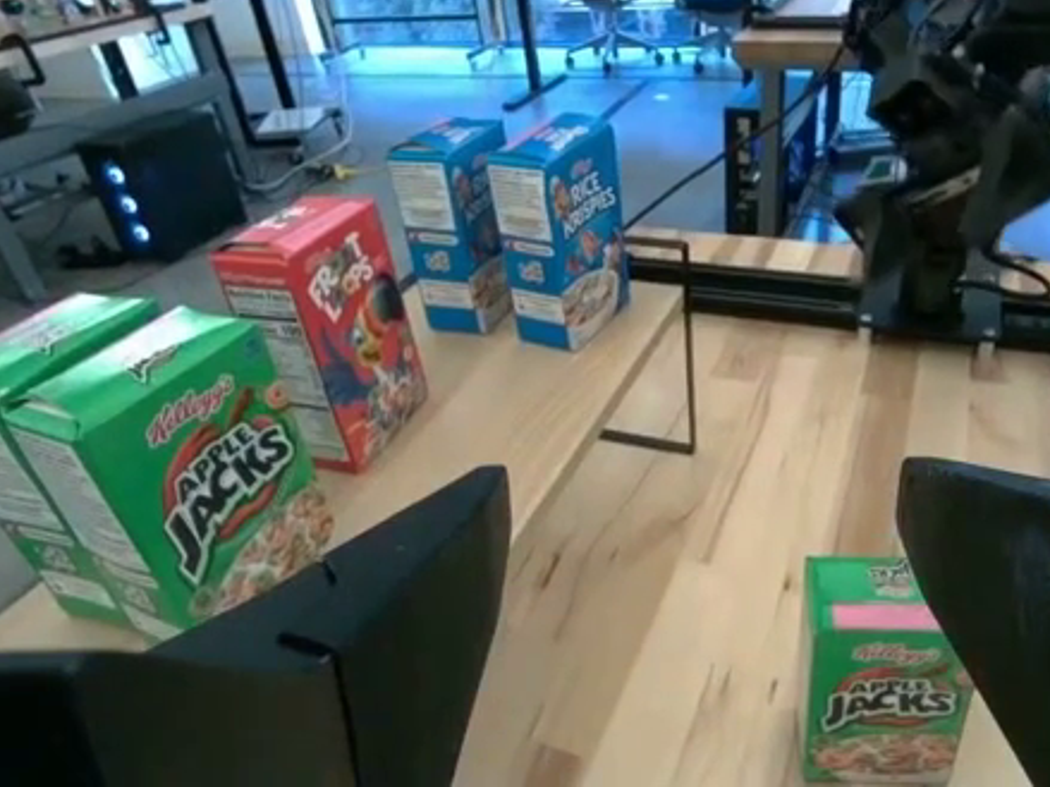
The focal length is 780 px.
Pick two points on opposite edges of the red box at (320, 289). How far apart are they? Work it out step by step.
Real span ≈ 12.4 cm
Endpoints: (279, 214), (397, 427)
Span in the image = √((397 - 279)² + (427 - 214)²) = 244 px
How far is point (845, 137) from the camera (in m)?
3.24
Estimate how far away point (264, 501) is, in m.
0.30
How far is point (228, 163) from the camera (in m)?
3.13
